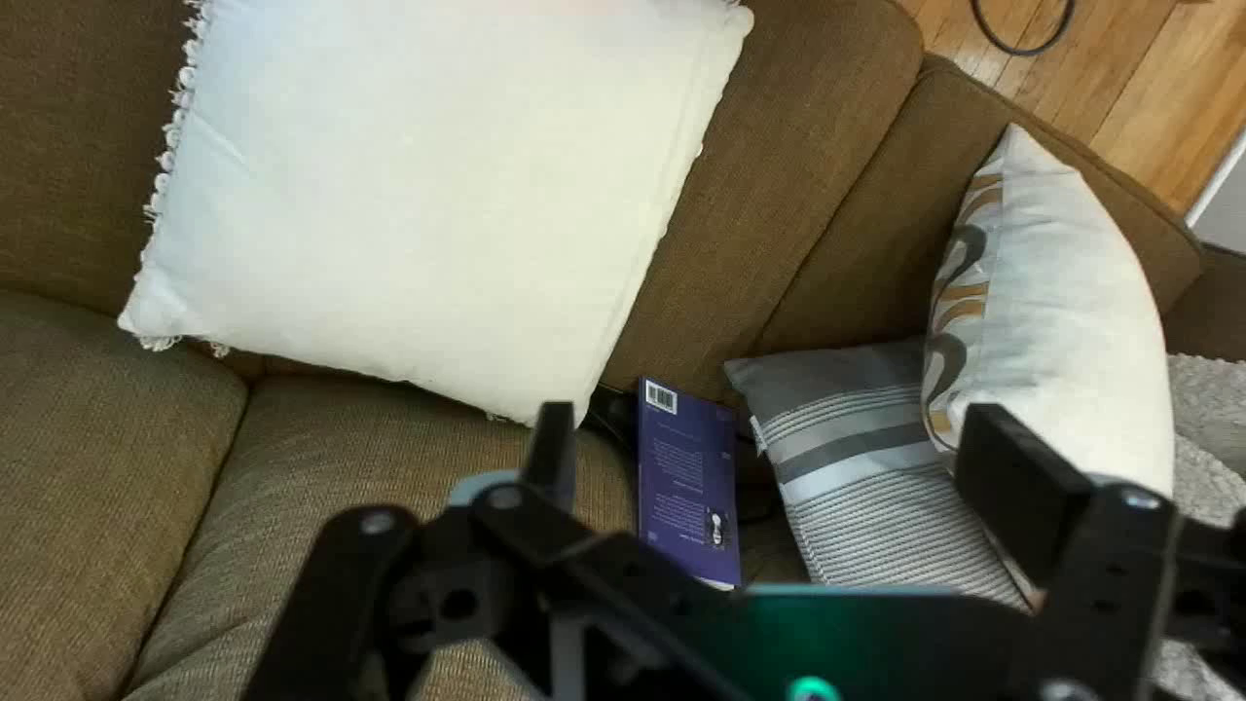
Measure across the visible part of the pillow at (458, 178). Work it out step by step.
Real size ~ 42.8 cm
Endpoints: (171, 121), (669, 220)
Size in pixels = sqrt((669 - 171)**2 + (220 - 121)**2) = 508 px
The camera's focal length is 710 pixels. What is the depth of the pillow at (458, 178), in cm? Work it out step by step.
Depth = focal length * real size / size in pixels = 710 * 42.8 / 508 = 59.8 cm
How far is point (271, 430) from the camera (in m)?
0.73
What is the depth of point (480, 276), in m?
0.66
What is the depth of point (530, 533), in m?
0.11
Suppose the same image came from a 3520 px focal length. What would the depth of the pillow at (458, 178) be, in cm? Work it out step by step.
Depth = focal length * real size / size in pixels = 3520 * 42.8 / 508 = 296.6 cm
